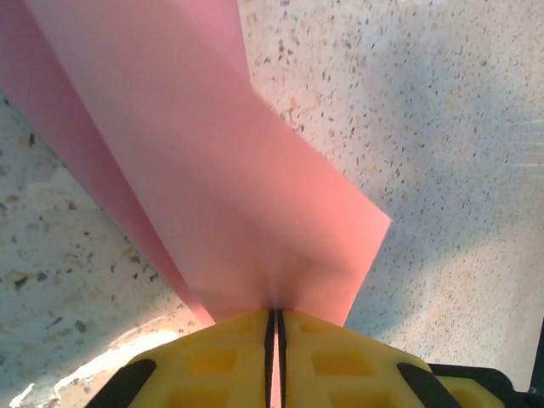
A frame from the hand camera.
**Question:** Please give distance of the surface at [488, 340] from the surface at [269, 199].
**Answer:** 0.35 m.

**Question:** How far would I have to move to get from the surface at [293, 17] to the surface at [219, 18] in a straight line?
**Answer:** 0.03 m.

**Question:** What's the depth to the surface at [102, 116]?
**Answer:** 0.08 m.

